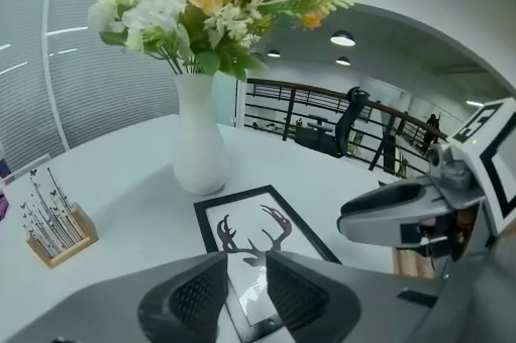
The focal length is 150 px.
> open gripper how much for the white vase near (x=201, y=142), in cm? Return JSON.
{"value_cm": 7.0}
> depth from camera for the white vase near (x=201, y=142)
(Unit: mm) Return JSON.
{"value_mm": 221}
